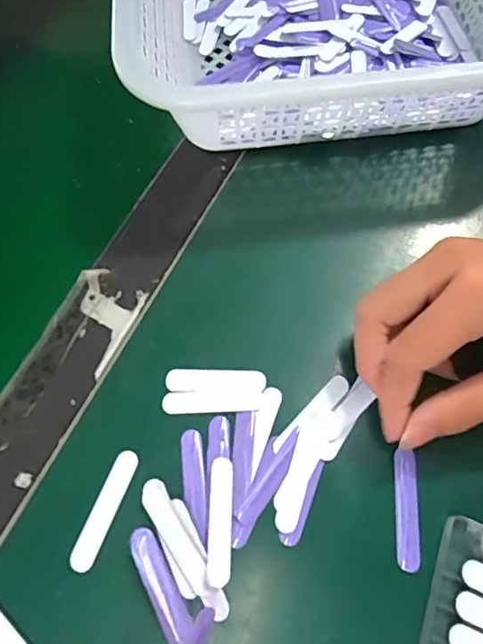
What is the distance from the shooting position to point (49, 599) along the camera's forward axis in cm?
25.7

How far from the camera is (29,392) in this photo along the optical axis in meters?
0.286

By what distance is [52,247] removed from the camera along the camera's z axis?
650 mm

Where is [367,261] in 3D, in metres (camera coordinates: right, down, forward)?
(0.075, -0.037, 0.301)

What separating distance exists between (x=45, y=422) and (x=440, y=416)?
19.2 centimetres

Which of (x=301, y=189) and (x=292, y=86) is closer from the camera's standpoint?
(x=292, y=86)

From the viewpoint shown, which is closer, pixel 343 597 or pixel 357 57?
pixel 343 597

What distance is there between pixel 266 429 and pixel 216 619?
7.9 centimetres

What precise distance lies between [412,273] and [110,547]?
188 mm

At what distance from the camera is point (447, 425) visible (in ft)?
0.788

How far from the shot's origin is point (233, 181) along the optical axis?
1.061ft

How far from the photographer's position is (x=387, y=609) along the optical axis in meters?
0.249

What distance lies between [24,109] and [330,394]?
499 mm

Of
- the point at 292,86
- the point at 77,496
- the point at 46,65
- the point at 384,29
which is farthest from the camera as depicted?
the point at 46,65

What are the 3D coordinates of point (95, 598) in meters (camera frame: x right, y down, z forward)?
(-0.063, 0.117, 0.259)

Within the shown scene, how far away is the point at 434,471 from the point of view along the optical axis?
26.5 centimetres

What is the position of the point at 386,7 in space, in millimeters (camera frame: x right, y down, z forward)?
(108, -235, 344)

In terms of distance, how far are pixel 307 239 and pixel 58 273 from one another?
0.442 m

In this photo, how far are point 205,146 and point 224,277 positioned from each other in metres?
0.089

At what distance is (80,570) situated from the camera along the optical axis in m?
0.260

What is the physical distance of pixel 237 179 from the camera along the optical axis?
1.066 feet

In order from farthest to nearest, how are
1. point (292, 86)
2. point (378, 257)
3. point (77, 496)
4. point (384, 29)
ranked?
point (384, 29) → point (378, 257) → point (77, 496) → point (292, 86)

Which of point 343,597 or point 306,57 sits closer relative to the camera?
point 343,597
